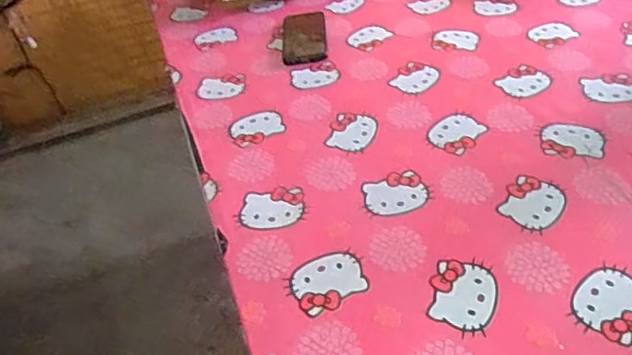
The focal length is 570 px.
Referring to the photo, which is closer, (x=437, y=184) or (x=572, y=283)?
(x=572, y=283)

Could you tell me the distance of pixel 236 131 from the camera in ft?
2.795

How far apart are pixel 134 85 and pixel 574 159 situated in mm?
1366

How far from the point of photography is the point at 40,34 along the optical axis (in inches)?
58.09

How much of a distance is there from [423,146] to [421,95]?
0.125 m

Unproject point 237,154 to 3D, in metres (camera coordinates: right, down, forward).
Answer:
(-0.106, -0.032, 0.814)

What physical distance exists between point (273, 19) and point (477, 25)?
385mm

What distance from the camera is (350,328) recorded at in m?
0.566

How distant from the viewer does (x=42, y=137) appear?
1.680 m

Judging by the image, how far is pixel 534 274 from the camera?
56.8 cm

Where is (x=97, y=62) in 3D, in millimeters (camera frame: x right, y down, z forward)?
(-575, -308, 1620)

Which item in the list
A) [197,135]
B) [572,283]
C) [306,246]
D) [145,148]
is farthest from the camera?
[145,148]

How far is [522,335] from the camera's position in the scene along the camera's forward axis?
520 mm

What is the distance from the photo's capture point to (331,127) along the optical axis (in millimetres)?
832

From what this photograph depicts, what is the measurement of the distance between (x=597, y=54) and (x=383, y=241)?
50.1 cm

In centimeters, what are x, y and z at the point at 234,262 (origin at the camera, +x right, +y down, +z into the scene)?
(-9.0, 9.6, 65.4)

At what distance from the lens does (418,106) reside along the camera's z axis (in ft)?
2.724

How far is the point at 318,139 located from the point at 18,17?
0.956 metres

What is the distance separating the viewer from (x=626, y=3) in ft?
3.155

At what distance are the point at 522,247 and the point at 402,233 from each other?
136 mm

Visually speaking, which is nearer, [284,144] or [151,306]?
[284,144]

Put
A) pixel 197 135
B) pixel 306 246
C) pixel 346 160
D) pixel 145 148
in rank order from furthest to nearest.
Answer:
pixel 145 148, pixel 197 135, pixel 346 160, pixel 306 246
